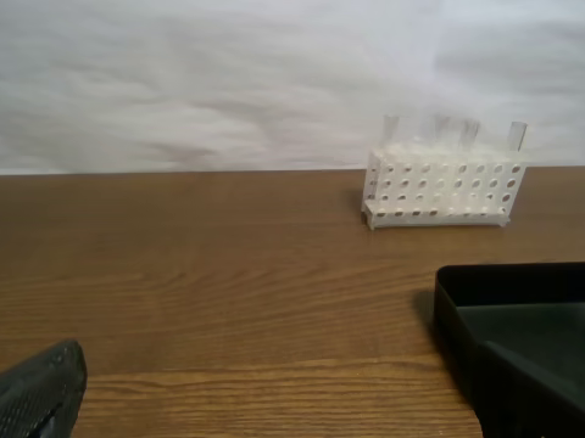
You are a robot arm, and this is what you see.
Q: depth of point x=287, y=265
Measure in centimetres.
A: About 42.1 centimetres from the camera.
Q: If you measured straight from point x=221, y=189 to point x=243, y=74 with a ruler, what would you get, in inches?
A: I'd say 6.6 inches.
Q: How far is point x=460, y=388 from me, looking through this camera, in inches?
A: It's roughly 11.7 inches from the lens.
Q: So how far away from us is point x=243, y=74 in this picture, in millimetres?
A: 561 millimetres.
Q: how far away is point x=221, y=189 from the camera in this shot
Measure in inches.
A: Approximately 22.5 inches.
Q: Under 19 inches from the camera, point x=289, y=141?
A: no
